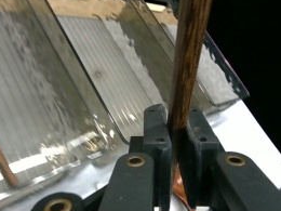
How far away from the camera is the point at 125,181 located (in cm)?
6.3

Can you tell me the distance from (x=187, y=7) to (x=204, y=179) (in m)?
0.054

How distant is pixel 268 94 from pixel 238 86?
33.2cm

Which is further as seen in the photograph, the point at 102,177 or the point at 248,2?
the point at 248,2

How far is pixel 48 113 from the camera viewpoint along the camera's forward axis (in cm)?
28.4

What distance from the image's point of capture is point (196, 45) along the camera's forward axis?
0.228 ft

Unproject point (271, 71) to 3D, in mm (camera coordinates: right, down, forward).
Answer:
(407, -104, 705)

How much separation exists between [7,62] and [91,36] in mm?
151

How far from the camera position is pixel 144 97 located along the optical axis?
395 mm

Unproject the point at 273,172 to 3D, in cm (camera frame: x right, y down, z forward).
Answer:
(29.5, 14.8, 50.1)

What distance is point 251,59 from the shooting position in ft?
2.437

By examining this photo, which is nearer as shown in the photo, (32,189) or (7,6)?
(32,189)

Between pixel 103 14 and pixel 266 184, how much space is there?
44.1cm

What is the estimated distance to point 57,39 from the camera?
0.265 meters

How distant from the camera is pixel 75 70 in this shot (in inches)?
9.93

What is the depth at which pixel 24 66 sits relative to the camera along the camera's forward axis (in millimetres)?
299

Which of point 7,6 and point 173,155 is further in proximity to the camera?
point 7,6
